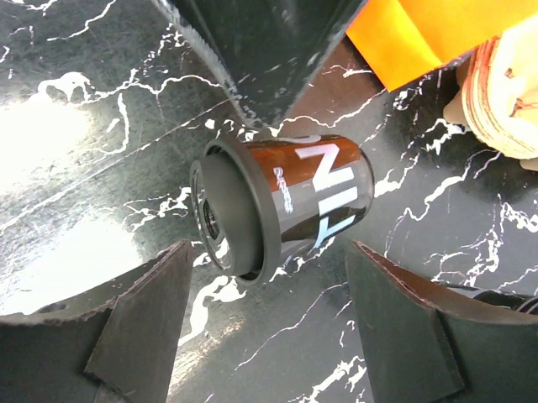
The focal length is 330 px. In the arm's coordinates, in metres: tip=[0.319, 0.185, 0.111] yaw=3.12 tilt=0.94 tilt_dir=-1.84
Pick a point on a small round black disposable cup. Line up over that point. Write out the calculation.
Small round black disposable cup: at (273, 197)
Spot straight below the gripper: (257, 244)
Gap right in the picture ≈ 0.007 m
Gap up in the picture ≈ 0.023 m
Picture right, in the arm's axes = (cos(yaw), sin(yaw)) = (cos(3.12), sin(3.12)) = (-1.000, 0.022)
Picture up, in the arm's axes = (-sin(yaw), cos(yaw)) = (-0.022, -1.000)
Move = gap right × picture right + gap up × picture up = 0.007 × (-1.000, 0.022) + 0.023 × (-0.022, -1.000) = (-0.008, -0.023) m
Target = tip + move = (0.319, 0.185) + (-0.008, -0.023) = (0.311, 0.162) m
Distance to move = √((-0.008)² + (-0.023)²) = 0.024 m
Lined up before moving (within 0.02 m)? 0.024 ≥ 0.02, so no
